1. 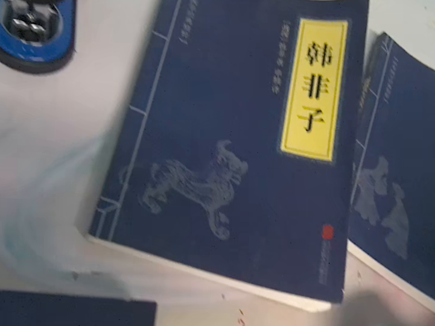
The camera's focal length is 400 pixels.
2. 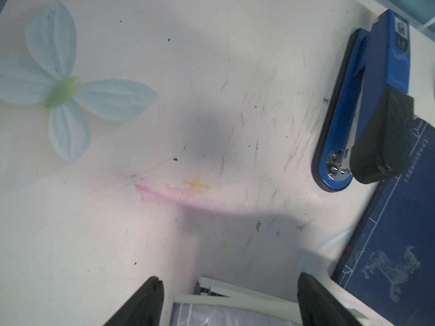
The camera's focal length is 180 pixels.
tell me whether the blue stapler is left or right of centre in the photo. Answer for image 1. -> Left
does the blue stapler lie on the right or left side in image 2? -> Right
